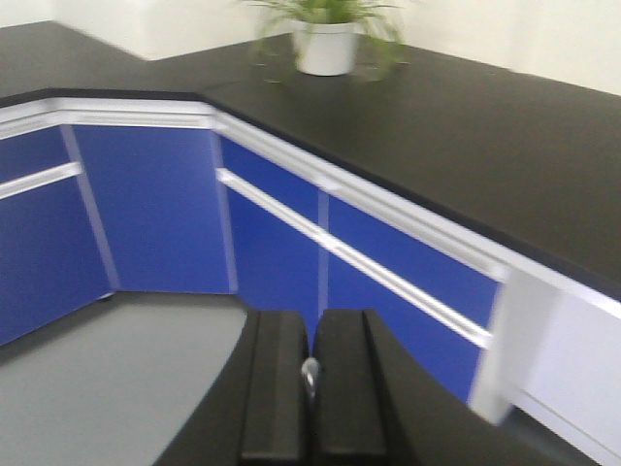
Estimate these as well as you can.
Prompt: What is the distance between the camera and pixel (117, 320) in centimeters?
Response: 150.0

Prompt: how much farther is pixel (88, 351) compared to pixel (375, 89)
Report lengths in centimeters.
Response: 23.2

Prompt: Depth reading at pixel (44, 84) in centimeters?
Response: 115.7

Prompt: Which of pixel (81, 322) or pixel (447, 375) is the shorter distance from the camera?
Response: pixel (447, 375)

